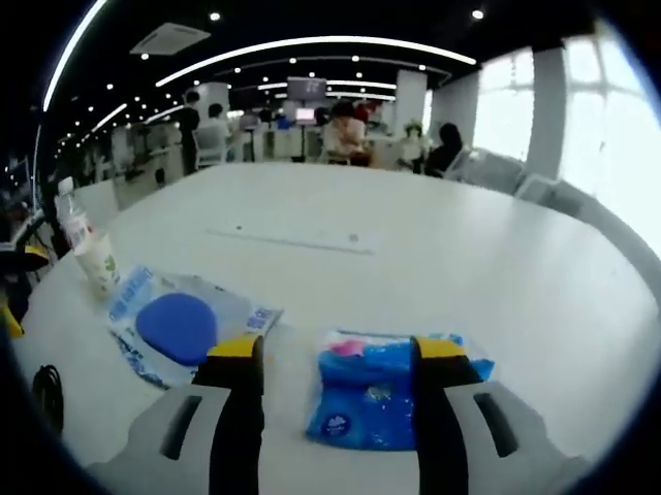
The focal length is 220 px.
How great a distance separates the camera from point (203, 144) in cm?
222.6

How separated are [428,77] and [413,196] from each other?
5708mm

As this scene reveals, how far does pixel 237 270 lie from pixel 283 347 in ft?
0.429

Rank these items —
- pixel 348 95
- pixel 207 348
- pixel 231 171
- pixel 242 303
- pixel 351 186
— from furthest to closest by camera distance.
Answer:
pixel 348 95 > pixel 231 171 > pixel 351 186 > pixel 242 303 > pixel 207 348

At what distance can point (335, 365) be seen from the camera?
0.403 ft

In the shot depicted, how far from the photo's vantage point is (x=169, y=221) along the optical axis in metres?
0.377

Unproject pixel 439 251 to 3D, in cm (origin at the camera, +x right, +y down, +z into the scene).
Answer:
(16.5, 1.3, 32.0)

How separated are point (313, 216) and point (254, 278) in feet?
0.635

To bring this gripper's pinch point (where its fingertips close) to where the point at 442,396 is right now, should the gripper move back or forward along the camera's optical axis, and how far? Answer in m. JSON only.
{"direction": "back", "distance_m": 0.075}

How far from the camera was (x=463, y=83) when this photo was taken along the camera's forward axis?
3150 mm

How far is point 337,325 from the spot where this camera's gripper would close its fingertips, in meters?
0.076

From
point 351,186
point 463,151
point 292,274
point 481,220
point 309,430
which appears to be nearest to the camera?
point 309,430

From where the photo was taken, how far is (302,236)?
0.342m

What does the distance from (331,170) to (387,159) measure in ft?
7.275

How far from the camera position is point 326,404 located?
0.115m

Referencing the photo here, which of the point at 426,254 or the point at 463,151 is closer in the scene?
the point at 426,254

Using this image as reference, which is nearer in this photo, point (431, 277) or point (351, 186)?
point (431, 277)

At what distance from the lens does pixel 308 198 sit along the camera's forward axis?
19.26 inches

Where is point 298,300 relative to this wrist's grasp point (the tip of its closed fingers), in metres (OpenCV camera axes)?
(-0.049, 0.006, 0.097)

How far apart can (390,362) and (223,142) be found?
9.558 feet

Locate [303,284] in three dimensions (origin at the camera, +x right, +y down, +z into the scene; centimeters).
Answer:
(-3.7, 4.7, 24.8)

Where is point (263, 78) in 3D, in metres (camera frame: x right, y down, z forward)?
(-1.704, -3.952, 3.966)

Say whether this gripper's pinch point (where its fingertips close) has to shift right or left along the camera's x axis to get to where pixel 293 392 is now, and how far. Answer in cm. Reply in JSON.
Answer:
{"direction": "left", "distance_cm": 4.3}

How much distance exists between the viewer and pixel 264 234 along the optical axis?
0.342 m

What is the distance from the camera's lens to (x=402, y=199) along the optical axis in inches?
20.60

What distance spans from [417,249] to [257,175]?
583 mm

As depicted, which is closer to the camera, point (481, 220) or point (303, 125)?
point (481, 220)
